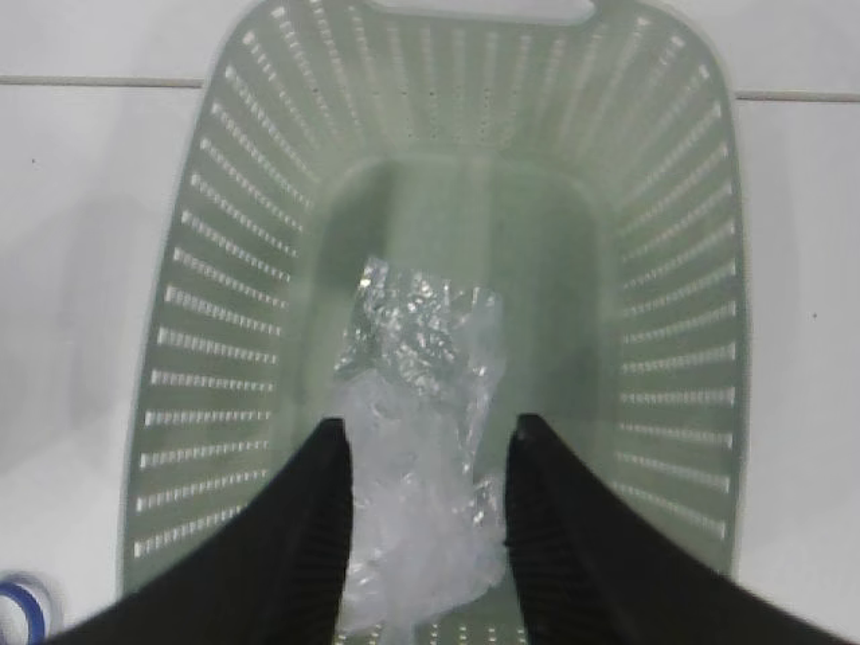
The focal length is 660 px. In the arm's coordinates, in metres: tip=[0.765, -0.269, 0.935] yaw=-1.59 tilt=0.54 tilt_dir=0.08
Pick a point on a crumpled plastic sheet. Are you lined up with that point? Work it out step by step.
Crumpled plastic sheet: pixel (418, 445)
Where the gripper would land: (440, 400)
Gap right in the picture ~ -0.009 m
Gap up in the picture ~ -0.017 m
Picture right, in the arm's axes = (cos(yaw), sin(yaw)) = (cos(-1.59), sin(-1.59)) = (-0.019, -1.000)
Picture up, in the arm's axes = (-sin(yaw), cos(yaw)) = (1.000, -0.019)
Move = gap right * picture right + gap up * picture up = -0.009 * (-0.019, -1.000) + (-0.017) * (1.000, -0.019) = (-0.017, 0.009) m
Goal = tip + move = (0.765, -0.269) + (-0.017, 0.009) = (0.748, -0.260) m
Distance to move = sqrt((-0.017)**2 + 0.009**2) = 0.019 m
Lined up (within 0.02 m)? 0.019 < 0.02, so yes
